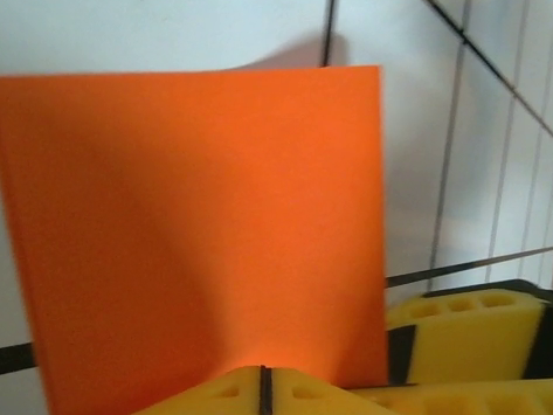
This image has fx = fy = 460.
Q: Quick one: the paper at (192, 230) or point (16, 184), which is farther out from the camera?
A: The paper at (192, 230)
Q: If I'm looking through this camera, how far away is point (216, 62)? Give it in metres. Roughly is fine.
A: 0.09 metres
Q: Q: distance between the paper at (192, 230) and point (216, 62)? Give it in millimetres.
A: 33 millimetres
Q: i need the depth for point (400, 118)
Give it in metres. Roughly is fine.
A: 0.16 metres
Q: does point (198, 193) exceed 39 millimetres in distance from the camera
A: Yes
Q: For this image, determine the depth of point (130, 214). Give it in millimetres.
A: 77 millimetres
